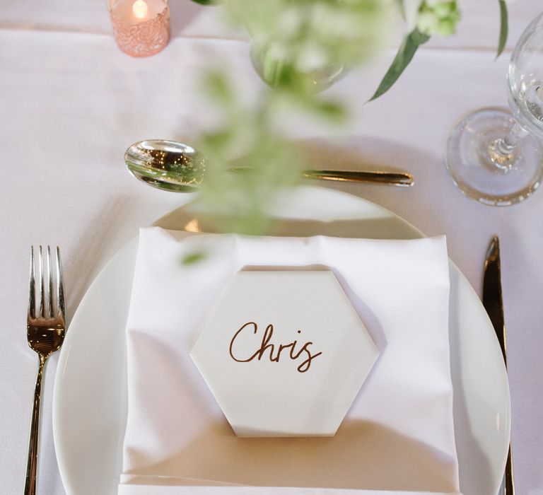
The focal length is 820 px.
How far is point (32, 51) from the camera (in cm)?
58.5
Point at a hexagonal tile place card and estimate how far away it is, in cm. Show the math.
Position in the image: (284, 353)
Edge pixels: (259, 271), (310, 435)
Size in pixels = sqrt((310 - 259)**2 + (435 - 271)**2) = 172 px
True size ~ 10.4 cm
Distance from the camera = focal length * true size / size in pixels = 820 * 10.4 / 172 = 49.6 cm
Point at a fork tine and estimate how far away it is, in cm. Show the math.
Position in the image: (32, 288)
Edge pixels: (32, 246), (32, 317)
Size in pixels = 317 - 246 = 71 px
True size ~ 4.6 cm
Distance from the camera = focal length * true size / size in pixels = 820 * 4.6 / 71 = 53.1 cm
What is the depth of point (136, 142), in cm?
56.3
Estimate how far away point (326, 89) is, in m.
0.579
